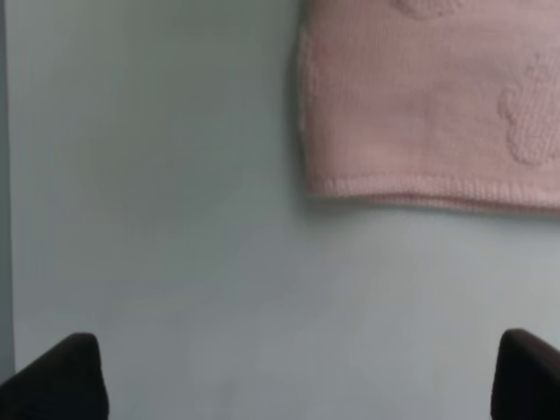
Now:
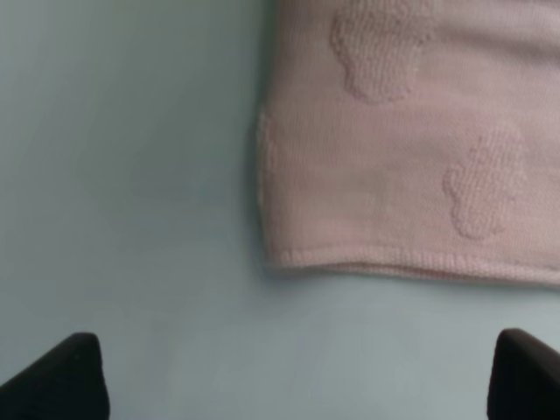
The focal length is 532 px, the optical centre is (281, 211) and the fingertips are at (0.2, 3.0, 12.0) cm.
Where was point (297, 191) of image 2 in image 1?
[341, 114]
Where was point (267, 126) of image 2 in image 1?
[308, 46]
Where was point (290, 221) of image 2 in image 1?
[334, 147]
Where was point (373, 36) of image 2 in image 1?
out of view
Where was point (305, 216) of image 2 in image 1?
[350, 142]
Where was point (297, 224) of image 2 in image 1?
[341, 150]
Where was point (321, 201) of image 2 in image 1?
[366, 126]
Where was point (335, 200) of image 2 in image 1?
[381, 125]
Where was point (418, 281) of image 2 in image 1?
[470, 213]
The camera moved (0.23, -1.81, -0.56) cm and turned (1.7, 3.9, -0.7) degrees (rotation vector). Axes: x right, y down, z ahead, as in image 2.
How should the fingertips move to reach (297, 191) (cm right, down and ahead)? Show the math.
Match in image 1: (341, 114)
Lens distortion: small
With the camera's turn undone = (341, 114) rotated by (-1.7, -3.9, 0.7) degrees = (305, 131)
Parallax in y = 131 - 191 = -60 px
Pixels from centre = 131 - 211 = -80 px
Depth = (focal length * move down - pixels from centre * move ahead) / parallax = (532 * (-1.81) - (-80) * (-0.56)) / (-60) = (-962.92 - 44.8) / (-60) = -1007.72 / (-60) = 16.8 cm
Right of the camera = (x - centre x) * depth / focal length = (297 - 281) * 16.8 / 532 = 0.5 cm
Down from the camera = (y - centre y) * depth / focal length = (191 - 211) * 16.8 / 532 = -0.6 cm
Offset = (right, down, depth) - fingertips = (0.5, -0.6, 16.8) - (0.2, 3.0, 12.0) = (0.3, -3.6, 4.8) cm
If I closed now, would that point be between the fingertips? no
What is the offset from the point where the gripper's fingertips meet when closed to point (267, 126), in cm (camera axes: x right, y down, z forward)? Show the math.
Match in image 1: (308, 46)
Lens distortion: small
With the camera's turn undone = (308, 46) rotated by (-1.7, -3.9, 0.7) degrees = (274, 63)
Parallax in y = 63 - 126 = -63 px
Pixels from centre = 63 - 211 = -148 px
Depth = (focal length * move down - pixels from centre * move ahead) / parallax = (532 * (-1.81) - (-148) * (-0.56)) / (-63) = (-962.92 - 82.88) / (-63) = -1045.8 / (-63) = 16.6 cm
Right of the camera = (x - centre x) * depth / focal length = (267 - 281) * 16.6 / 532 = -0.4 cm
Down from the camera = (y - centre y) * depth / focal length = (126 - 211) * 16.6 / 532 = -2.7 cm
Offset = (right, down, depth) - fingertips = (-0.4, -2.7, 16.6) - (0.2, 3.0, 12.0) = (-0.6, -5.7, 4.6) cm
If I closed now, would that point be between the fingertips? no
